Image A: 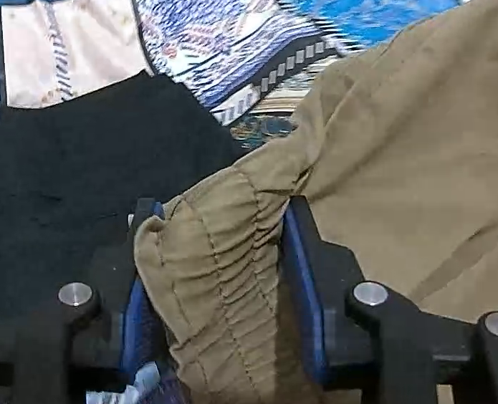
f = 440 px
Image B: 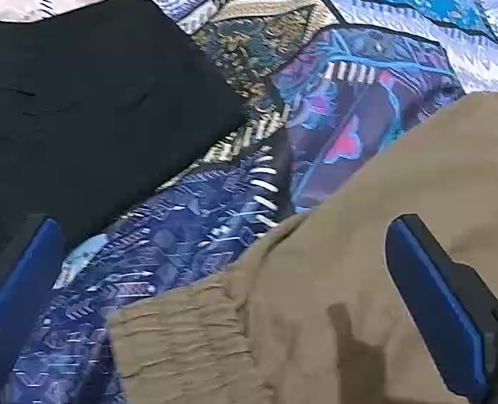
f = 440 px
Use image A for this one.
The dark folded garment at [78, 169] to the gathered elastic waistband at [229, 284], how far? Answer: 28.3 cm
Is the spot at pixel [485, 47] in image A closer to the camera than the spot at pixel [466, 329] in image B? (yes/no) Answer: no
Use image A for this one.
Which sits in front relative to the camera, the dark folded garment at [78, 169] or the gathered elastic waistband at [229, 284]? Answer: the gathered elastic waistband
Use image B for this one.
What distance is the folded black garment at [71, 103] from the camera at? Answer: 35.1 cm
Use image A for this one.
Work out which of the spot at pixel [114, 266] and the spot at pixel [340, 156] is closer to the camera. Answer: the spot at pixel [114, 266]
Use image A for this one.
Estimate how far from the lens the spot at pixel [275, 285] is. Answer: 11.1 cm
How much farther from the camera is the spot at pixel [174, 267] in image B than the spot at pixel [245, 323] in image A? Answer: 12.7 cm
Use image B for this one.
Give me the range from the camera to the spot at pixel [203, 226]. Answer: 24.6 cm
